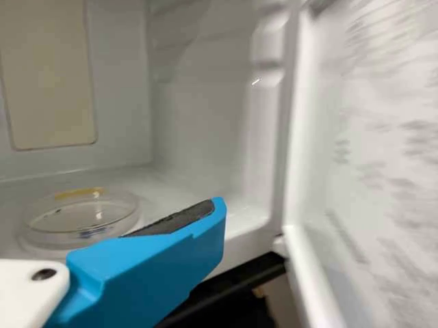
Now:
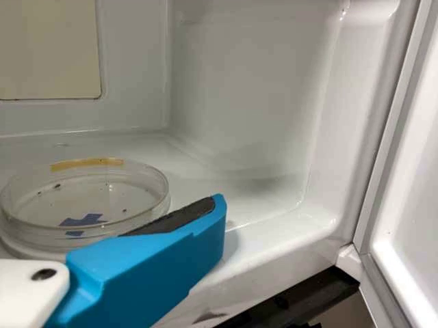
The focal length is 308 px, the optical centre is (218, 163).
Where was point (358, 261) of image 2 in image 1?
[283, 243]
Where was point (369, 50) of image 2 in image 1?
[270, 103]
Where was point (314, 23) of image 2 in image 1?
[240, 86]
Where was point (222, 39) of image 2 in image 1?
[185, 95]
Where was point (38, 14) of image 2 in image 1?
[46, 84]
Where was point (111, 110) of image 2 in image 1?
[103, 152]
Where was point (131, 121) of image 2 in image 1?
[119, 159]
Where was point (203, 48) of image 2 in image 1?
[172, 101]
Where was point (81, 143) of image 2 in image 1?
[80, 179]
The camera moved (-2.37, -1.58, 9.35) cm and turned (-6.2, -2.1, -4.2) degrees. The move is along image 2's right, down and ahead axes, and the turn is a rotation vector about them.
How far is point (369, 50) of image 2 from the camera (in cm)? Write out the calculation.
Same point in image 1: (270, 103)
Lens distortion: small
Corrected for the turn = (270, 103) rotated by (6.2, 2.1, 4.2) degrees = (289, 72)
Disparity in x = 289 − 369 = -80 px
Pixels from centre = 289 − 218 = 71 px
Depth = (focal length × move right − pixels from centre × move ahead) / disparity = (308 × (-2.37) − 71 × 9.35) / (-80) = (-729.96 − 663.85) / (-80) = -1393.81 / (-80) = 17.4 cm
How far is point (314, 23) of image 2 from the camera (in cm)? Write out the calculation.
Same point in image 1: (240, 86)
Lens distortion: small
Corrected for the turn = (240, 86) rotated by (6.2, 2.1, 4.2) degrees = (259, 51)
Disparity in x = 259 − 314 = -55 px
Pixels from centre = 259 − 218 = 41 px
Depth = (focal length × move right − pixels from centre × move ahead) / disparity = (308 × (-2.37) − 41 × 9.35) / (-55) = (-729.96 − 383.35) / (-55) = -1113.31 / (-55) = 20.2 cm
